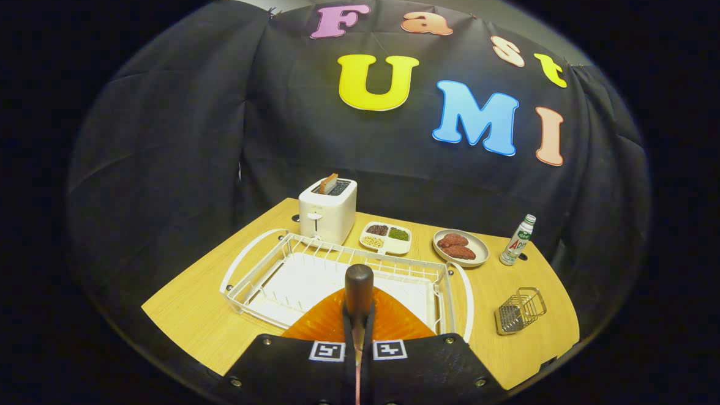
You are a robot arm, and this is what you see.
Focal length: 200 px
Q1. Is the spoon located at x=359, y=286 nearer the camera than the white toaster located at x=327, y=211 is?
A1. yep

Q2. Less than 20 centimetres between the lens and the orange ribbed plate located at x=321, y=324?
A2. yep

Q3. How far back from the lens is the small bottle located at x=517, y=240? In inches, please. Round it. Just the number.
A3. 18

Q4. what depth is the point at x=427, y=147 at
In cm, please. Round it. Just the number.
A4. 71

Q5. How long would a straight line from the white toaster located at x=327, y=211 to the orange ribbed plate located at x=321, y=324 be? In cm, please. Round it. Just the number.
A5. 40

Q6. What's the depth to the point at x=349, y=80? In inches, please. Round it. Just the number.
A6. 26

